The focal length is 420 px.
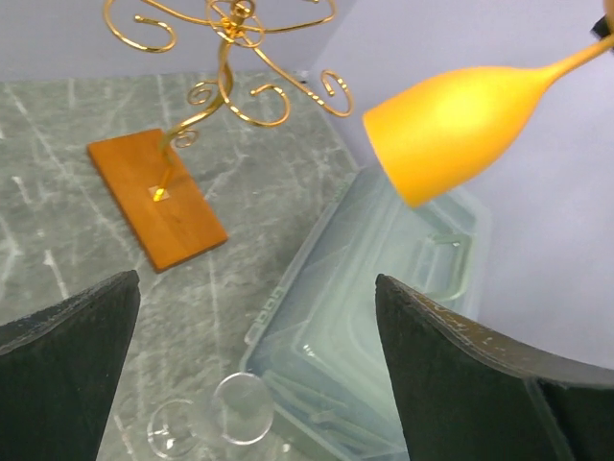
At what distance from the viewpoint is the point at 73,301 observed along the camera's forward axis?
0.349 ft

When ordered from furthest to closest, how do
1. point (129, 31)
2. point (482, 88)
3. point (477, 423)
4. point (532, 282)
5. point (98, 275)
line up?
1. point (532, 282)
2. point (129, 31)
3. point (98, 275)
4. point (482, 88)
5. point (477, 423)

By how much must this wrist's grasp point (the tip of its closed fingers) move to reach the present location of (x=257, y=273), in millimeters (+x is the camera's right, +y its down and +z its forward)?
(-59, 48, 492)

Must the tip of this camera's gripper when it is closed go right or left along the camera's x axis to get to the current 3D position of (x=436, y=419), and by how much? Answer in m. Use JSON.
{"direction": "right", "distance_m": 0.048}

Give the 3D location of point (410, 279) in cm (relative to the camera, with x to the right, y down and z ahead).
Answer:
(11.8, 5.6, 49.0)

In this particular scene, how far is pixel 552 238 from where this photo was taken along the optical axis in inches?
28.16

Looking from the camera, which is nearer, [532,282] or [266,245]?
[266,245]

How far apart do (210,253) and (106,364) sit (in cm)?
50.4

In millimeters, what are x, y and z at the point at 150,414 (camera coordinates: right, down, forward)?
(-185, 217, 471)

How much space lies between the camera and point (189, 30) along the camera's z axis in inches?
26.81

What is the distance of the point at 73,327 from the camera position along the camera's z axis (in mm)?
96

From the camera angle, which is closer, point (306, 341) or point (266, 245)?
point (306, 341)

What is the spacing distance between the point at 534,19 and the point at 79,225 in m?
0.73

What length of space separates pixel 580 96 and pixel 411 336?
681mm

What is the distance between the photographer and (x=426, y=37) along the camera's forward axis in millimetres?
770

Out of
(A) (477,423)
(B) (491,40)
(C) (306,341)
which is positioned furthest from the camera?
(B) (491,40)

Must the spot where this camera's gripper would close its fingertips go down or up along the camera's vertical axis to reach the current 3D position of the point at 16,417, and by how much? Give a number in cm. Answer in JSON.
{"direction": "down", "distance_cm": 1.8}

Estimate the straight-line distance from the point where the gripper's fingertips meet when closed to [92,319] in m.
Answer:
0.06

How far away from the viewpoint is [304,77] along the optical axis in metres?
0.97

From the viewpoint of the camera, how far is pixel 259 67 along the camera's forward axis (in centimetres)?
87.0

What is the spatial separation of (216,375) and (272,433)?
0.352ft

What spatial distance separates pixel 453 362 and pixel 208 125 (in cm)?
70.6

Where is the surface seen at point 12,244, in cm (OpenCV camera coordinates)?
(-35.8, 1.7, 47.2)

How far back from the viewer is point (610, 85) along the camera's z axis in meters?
0.61

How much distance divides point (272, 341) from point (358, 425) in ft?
0.39

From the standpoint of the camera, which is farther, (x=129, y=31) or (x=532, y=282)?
(x=532, y=282)

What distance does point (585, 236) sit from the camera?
2.232ft
